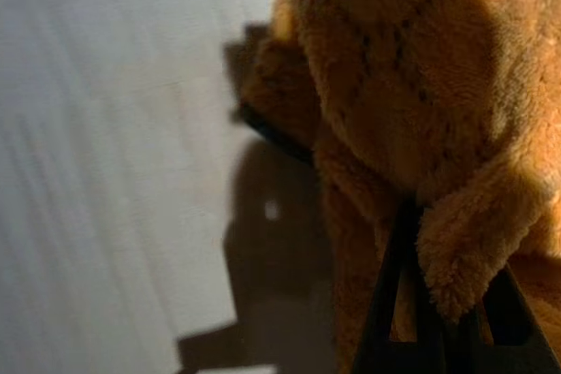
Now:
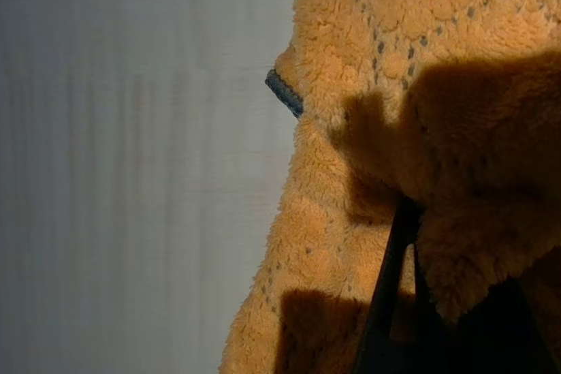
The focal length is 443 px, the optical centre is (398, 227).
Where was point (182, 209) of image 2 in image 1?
[116, 236]
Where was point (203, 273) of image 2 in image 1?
[156, 287]
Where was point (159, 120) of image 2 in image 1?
[65, 159]
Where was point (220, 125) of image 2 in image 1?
[134, 151]
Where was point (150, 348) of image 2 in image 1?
[120, 368]
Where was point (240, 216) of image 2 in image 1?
[179, 228]
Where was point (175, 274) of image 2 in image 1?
[127, 296]
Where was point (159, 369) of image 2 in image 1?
out of view
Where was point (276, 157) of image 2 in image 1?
[200, 168]
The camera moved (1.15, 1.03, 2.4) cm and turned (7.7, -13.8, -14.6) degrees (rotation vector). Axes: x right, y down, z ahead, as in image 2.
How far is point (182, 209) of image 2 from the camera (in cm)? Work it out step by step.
Match in image 1: (116, 236)
Lens distortion: small
Without the rotation = (116, 236) rotated by (-7.7, 13.8, 14.6) degrees = (246, 240)
Shift in x = 246 - 182 = 64 px
Pixels from centre = 246 - 398 = -152 px
Depth = (focal length * move right - pixels from centre * move ahead) / shift = (443 * 1.15 - (-152) * 2.4) / 64 = (509.45 - (-364.8)) / 64 = 874.25 / 64 = 13.7 cm
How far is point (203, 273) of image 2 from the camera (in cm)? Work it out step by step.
Match in image 1: (156, 287)
Lens distortion: small
Without the rotation = (156, 287) rotated by (-7.7, 13.8, 14.6) degrees = (263, 294)
Shift in x = 263 - 203 = 60 px
Pixels from centre = 263 - 398 = -135 px
Depth = (focal length * move right - pixels from centre * move ahead) / shift = (443 * 1.15 - (-135) * 2.4) / 60 = (509.45 - (-324)) / 60 = 833.45 / 60 = 13.9 cm
